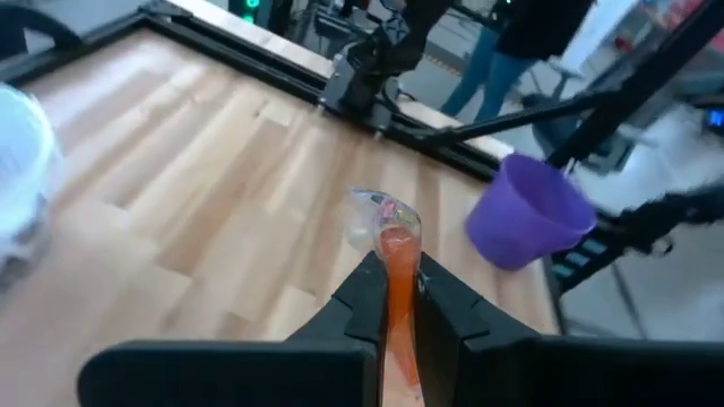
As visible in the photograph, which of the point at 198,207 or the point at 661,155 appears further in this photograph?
the point at 661,155

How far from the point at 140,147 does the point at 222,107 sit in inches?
5.53

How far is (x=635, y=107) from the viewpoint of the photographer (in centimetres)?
54.4

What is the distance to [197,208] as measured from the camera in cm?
40.4

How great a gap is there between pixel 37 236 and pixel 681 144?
225.10 inches

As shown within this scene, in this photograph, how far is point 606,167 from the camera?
6.712 feet

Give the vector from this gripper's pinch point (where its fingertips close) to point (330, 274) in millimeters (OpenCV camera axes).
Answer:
(-48, 57, 306)

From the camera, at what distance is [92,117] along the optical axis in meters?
0.430

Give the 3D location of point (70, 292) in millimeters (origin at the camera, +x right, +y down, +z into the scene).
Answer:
(-245, 72, 303)

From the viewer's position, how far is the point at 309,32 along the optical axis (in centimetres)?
264.7

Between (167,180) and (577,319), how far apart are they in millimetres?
2084

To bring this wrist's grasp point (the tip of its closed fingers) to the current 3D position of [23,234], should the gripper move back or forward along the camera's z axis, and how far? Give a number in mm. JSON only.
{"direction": "forward", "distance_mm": 149}

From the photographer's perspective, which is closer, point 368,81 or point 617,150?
point 368,81

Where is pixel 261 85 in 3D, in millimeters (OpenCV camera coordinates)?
(-171, -203, 611)

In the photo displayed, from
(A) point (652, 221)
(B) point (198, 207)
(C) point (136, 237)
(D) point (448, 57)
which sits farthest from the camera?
(D) point (448, 57)

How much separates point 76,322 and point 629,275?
292.2 cm

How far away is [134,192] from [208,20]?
1.428ft

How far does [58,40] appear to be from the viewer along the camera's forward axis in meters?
0.461

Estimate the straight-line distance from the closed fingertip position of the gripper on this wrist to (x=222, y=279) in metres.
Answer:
0.298

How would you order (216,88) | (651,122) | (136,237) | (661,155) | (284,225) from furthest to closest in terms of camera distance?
(661,155) > (651,122) > (216,88) > (284,225) > (136,237)

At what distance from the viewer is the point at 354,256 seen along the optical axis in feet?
1.465

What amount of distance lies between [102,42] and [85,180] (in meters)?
0.265

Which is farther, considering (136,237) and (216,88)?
(216,88)

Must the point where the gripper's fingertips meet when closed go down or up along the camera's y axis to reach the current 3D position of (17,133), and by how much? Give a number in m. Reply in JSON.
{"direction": "up", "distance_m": 0.074}

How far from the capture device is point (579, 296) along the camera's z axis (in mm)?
2029

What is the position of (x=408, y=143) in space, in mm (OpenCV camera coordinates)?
(79, -113, 652)

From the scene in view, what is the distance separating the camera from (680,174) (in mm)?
3604
